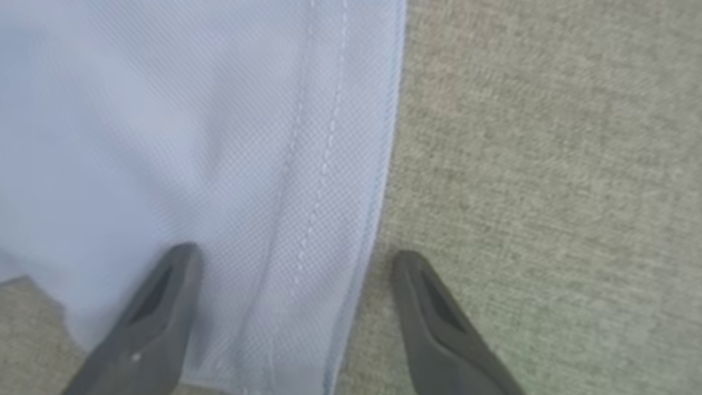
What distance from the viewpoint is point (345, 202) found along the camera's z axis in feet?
0.332

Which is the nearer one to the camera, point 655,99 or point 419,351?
point 419,351

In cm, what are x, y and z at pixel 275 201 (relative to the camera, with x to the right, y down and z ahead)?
(-1.6, 0.1, 10.2)

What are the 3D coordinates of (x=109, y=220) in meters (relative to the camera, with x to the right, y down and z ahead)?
(-0.052, 0.005, 0.099)

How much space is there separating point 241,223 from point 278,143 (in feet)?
0.062

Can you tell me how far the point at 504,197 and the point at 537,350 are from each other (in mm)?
31

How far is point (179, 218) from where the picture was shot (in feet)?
0.340

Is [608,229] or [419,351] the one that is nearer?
[419,351]

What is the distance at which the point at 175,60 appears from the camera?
0.347 ft

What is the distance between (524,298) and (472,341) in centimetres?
2.5

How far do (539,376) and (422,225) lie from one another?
38 mm

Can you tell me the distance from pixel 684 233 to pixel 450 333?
0.058m

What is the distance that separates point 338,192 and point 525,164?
0.039m

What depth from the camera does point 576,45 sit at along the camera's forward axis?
4.39 inches

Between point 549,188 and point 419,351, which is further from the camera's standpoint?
point 549,188

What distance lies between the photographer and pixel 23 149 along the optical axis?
9.6cm

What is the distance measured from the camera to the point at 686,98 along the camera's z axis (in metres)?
0.113

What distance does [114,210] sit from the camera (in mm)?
100

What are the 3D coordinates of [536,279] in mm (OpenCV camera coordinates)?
(37, 17, 104)

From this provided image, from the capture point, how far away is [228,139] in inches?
4.12

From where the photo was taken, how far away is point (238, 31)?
0.106 metres
